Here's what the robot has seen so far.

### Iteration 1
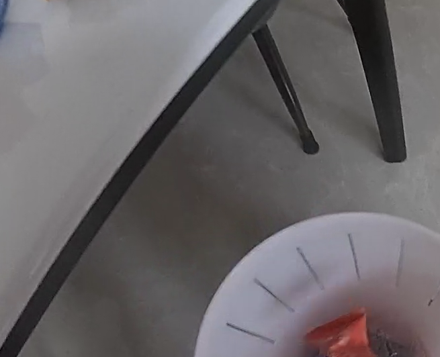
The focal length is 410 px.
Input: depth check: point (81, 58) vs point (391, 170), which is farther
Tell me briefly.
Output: The more distant is point (391, 170).

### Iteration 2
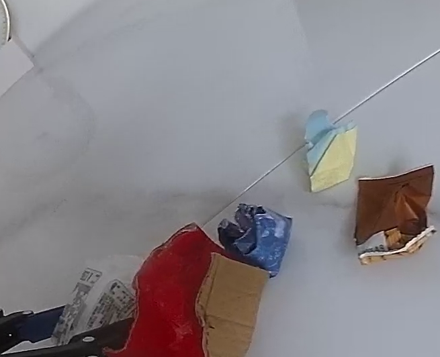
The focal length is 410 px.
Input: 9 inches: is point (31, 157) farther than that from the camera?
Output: Yep
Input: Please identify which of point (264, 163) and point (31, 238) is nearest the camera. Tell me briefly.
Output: I'd say point (264, 163).
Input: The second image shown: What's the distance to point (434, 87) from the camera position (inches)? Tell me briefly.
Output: Close to 11.0 inches.
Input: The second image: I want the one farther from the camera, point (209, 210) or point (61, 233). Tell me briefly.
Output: Point (61, 233) is the more distant one.
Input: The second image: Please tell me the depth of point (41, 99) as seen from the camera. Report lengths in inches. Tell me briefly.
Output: I'd say 24.3 inches.
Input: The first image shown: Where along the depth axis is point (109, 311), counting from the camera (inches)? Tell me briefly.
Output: 38.1 inches, roughly.
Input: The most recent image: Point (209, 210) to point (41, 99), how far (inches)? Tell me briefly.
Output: About 18.0 inches, straight-line.
